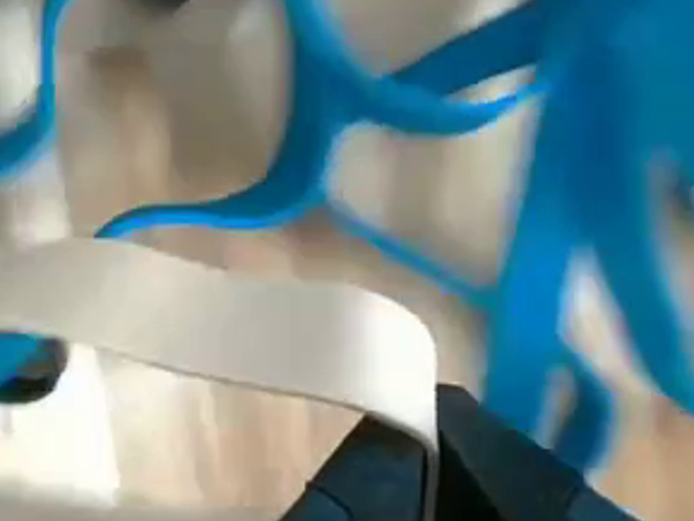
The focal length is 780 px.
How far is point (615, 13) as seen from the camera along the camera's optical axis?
146 millimetres

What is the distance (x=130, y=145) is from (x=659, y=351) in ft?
0.404

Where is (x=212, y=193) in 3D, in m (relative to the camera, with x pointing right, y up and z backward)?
(-0.028, 0.014, -0.163)

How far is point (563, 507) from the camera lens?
0.069m

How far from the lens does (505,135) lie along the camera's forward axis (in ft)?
0.571

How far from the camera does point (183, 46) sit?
0.157 metres

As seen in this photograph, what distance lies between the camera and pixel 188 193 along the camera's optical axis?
0.532 feet

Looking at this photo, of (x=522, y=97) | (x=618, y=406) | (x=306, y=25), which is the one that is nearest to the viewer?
(x=306, y=25)

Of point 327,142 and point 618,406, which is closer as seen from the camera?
point 327,142

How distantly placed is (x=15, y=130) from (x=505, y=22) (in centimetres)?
10.1

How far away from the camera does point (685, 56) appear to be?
0.473ft

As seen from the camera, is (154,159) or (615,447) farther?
(615,447)

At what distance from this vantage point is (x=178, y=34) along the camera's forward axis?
0.512 ft

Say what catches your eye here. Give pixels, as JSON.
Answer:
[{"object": "tan band", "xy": [128, 306]}]

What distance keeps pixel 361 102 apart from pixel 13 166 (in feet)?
0.222

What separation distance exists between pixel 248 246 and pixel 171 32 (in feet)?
0.149

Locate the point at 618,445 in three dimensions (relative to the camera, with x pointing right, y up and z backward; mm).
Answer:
(70, -47, -197)

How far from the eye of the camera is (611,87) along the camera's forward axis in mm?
152
